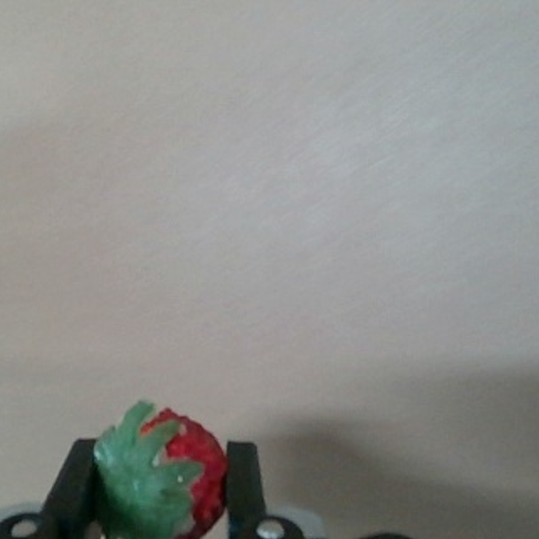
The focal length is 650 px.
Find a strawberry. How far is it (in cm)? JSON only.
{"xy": [160, 464], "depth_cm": 13.7}
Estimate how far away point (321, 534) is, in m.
0.16
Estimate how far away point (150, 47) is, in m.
0.23
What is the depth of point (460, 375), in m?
0.18
